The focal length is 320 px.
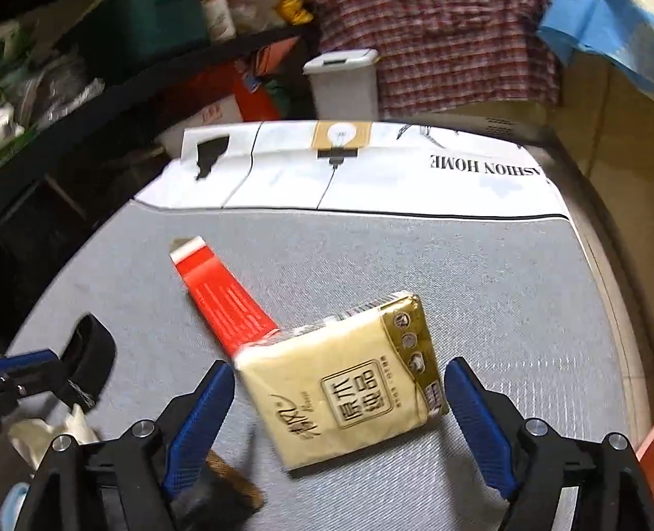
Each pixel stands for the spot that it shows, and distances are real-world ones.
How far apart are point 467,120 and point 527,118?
0.752 feet

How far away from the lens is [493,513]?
0.085 m

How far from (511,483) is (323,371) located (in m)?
0.072

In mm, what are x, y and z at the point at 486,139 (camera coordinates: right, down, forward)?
(162, -133, 280)

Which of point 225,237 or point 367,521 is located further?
point 225,237

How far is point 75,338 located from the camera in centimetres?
16.4

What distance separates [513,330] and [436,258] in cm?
6.8

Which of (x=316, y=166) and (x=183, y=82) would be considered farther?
(x=183, y=82)

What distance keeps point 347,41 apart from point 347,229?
3.142 ft

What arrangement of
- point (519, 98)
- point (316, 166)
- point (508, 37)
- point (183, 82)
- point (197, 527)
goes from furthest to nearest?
point (519, 98), point (508, 37), point (183, 82), point (316, 166), point (197, 527)

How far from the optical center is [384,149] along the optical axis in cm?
28.6

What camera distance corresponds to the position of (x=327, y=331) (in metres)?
0.109

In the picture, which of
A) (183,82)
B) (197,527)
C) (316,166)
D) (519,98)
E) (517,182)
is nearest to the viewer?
(197,527)

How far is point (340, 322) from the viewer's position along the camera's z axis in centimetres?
11.1

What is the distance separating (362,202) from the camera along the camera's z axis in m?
0.249

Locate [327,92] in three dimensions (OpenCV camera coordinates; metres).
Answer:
(-0.001, -0.493, 0.812)

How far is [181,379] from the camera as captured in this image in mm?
161

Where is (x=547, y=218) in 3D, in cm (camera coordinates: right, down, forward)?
(16.2, -3.7, 19.2)

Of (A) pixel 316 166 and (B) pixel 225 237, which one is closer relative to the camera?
(B) pixel 225 237

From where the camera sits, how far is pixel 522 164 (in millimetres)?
249

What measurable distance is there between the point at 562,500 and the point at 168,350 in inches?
8.86

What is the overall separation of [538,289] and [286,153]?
0.262 metres

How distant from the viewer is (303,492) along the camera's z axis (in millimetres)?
110
